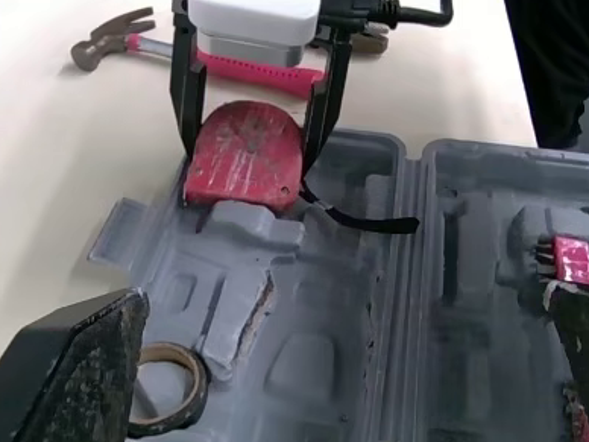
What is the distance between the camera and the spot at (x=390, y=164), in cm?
~32.0cm
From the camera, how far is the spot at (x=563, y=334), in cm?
~9.7cm
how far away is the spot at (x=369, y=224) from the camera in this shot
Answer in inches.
~10.9in
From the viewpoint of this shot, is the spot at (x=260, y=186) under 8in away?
No
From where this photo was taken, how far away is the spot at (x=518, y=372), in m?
~0.235m
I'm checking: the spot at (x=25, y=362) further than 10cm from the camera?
No
